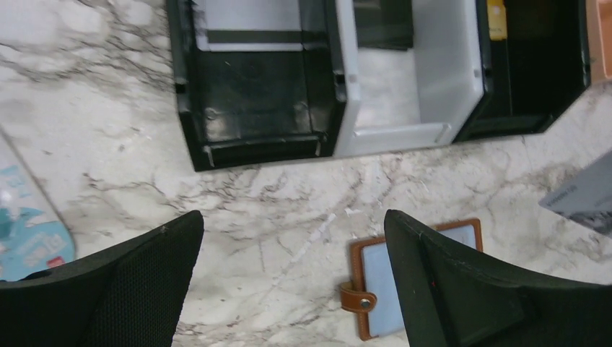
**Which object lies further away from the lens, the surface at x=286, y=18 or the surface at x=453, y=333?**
I think the surface at x=286, y=18.

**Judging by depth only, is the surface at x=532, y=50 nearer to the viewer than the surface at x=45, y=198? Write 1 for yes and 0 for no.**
0

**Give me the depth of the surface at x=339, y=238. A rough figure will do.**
It's roughly 32 cm from the lens.

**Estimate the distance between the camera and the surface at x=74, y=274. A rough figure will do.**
7 cm, roughly.

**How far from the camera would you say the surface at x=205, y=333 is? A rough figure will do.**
The surface at x=205, y=333 sits about 29 cm away.

